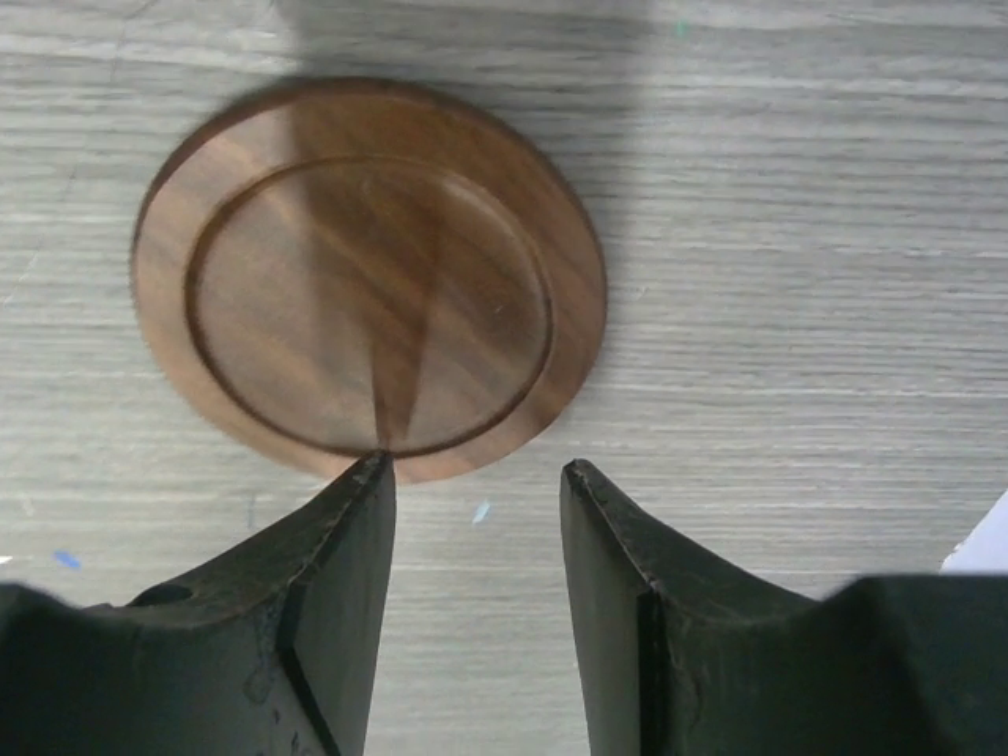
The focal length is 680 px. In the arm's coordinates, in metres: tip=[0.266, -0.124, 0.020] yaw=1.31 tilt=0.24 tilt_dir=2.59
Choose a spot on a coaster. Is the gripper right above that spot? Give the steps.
Coaster: at (370, 260)
Going straight down, the gripper lands at: (474, 450)
Gap right in the image ≈ -0.018 m
Gap up in the image ≈ 0.048 m
Image right, in the arm's axes = (cos(yaw), sin(yaw)) = (cos(1.31), sin(1.31)) = (0.258, 0.966)
Image up, in the arm's axes = (-sin(yaw), cos(yaw)) = (-0.966, 0.258)
Move = gap right × image right + gap up × image up = -0.018 × (0.258, 0.966) + 0.048 × (-0.966, 0.258) = (-0.051, -0.005) m
Target = tip + move = (0.266, -0.124) + (-0.051, -0.005) = (0.215, -0.129) m
Distance to move = √((-0.051)² + (-0.005)²) = 0.051 m
Lined up (within 0.02 m)? 0.051 ≥ 0.02, so no
